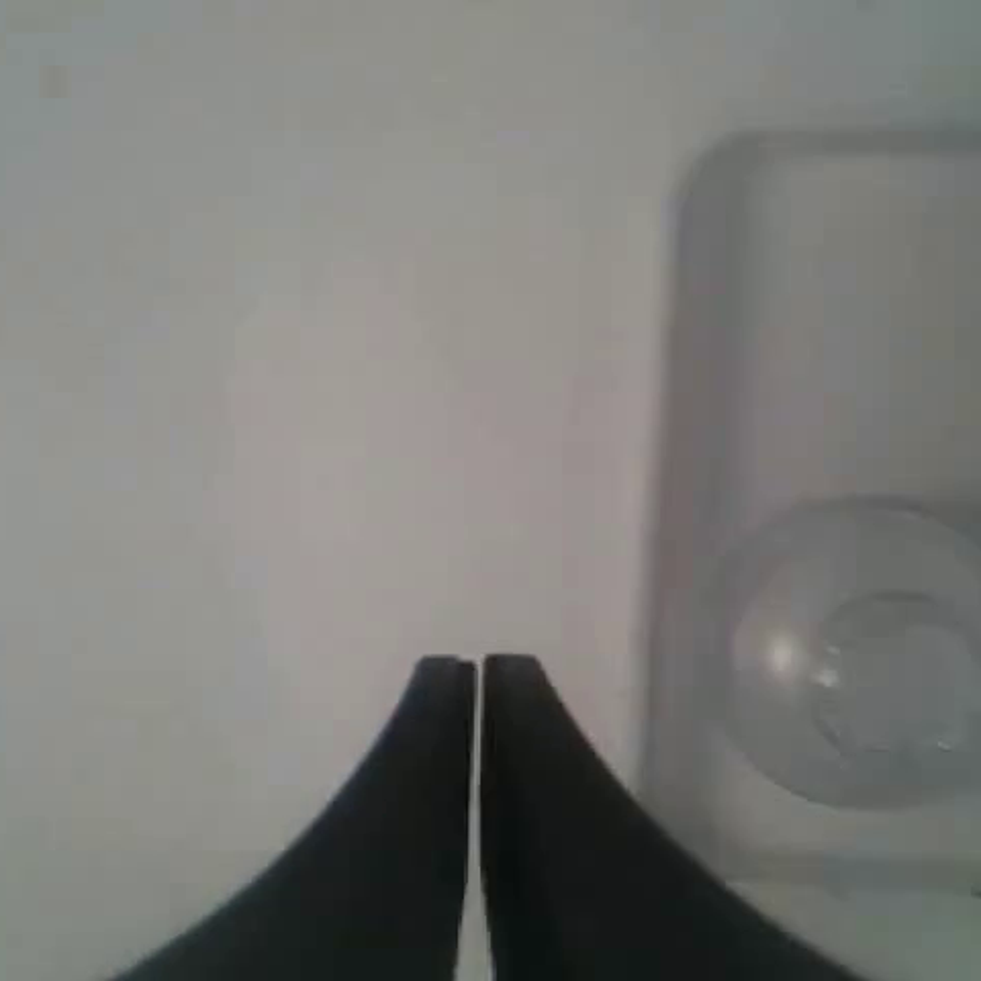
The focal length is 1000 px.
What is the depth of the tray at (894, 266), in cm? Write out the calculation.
Real size ≈ 22.8 cm
Edge pixels: (878, 129), (878, 885)
Size in the image = 885 - 129 = 756 px
Depth = focal length × real size / size in the image = 1000 × 22.8 / 756 = 30.2 cm
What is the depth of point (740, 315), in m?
0.321
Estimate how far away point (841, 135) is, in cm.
31.4
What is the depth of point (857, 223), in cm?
31.6
